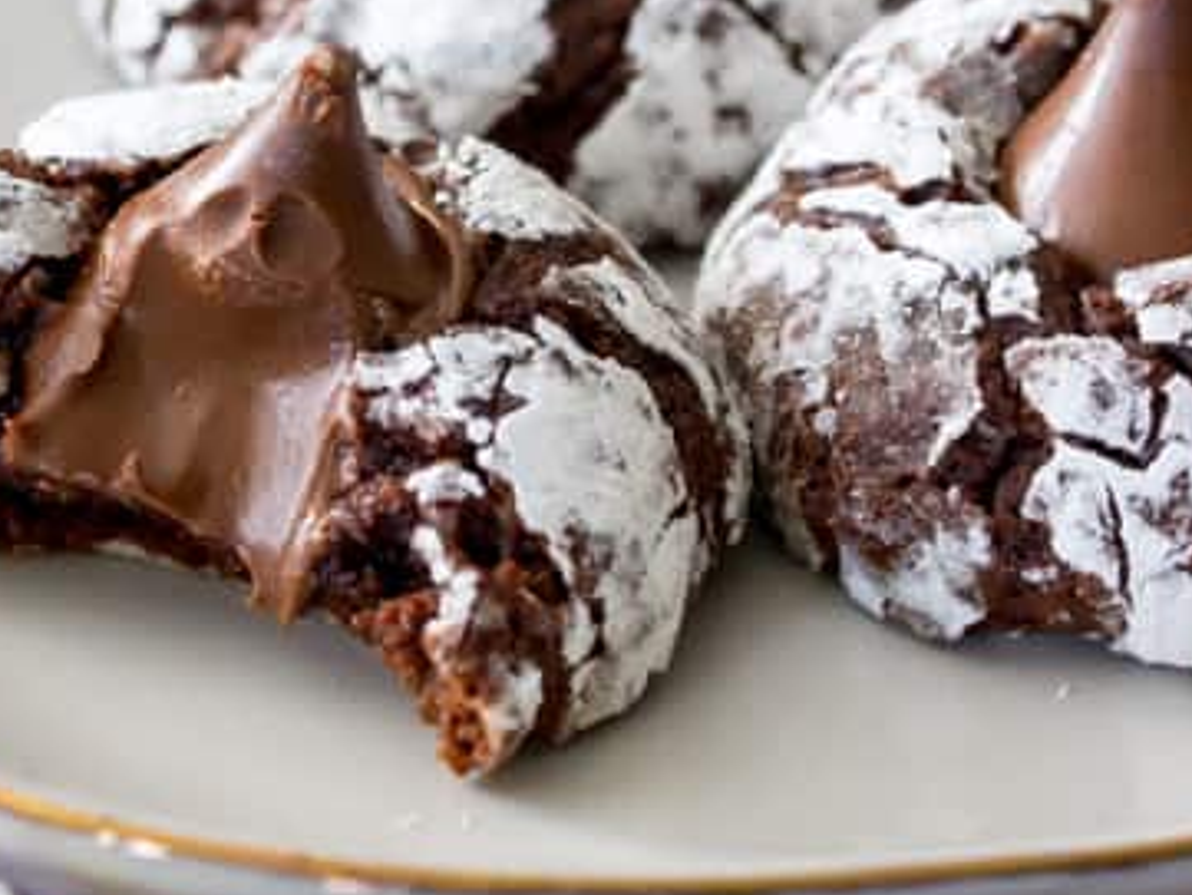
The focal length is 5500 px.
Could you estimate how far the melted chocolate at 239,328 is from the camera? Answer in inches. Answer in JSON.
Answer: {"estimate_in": 10.7}
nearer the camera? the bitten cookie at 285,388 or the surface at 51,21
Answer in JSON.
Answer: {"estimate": "bitten cookie at 285,388"}
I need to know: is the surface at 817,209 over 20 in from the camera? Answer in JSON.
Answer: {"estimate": false}
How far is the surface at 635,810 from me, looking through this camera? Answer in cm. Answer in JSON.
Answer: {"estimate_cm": 26.2}
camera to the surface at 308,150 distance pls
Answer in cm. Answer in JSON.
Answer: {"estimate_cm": 27.0}
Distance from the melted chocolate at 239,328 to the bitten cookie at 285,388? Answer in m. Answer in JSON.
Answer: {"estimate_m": 0.004}
